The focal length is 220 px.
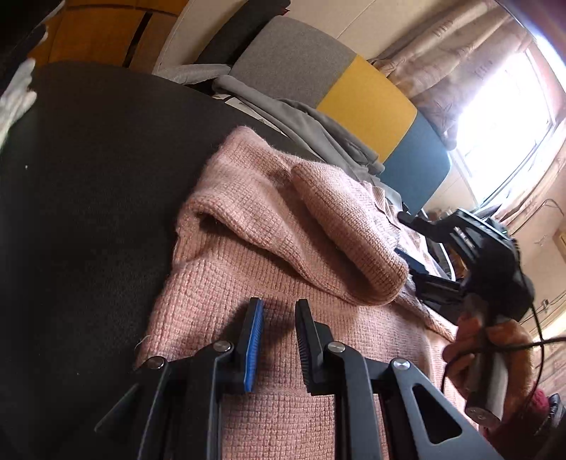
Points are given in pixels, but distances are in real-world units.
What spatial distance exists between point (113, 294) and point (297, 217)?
0.476ft

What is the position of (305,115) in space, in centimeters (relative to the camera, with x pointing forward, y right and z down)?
(67.6, 8.7, -45.7)

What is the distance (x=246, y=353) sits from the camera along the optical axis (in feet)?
0.245

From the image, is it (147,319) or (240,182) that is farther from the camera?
(240,182)

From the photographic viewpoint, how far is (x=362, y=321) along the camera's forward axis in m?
0.164

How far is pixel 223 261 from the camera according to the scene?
126 mm

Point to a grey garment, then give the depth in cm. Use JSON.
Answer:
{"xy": [318, 131], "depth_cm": 68.3}

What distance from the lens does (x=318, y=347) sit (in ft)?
0.264

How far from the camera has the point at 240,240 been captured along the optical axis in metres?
0.140

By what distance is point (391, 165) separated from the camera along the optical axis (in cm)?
87.2

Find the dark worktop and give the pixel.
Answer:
(88,212)

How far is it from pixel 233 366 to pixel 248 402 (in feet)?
0.135

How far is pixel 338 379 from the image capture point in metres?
0.064

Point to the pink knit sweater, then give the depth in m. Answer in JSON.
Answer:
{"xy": [363, 334], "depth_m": 0.156}

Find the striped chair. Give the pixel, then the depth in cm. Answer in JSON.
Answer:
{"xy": [368, 103], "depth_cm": 72.5}

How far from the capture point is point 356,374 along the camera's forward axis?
0.198 ft

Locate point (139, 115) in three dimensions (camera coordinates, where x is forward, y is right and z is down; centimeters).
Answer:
(18.2, -16.8, -15.2)

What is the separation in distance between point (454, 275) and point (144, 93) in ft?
3.785

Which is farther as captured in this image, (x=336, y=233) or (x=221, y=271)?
(x=336, y=233)

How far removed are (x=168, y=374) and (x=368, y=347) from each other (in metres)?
0.147
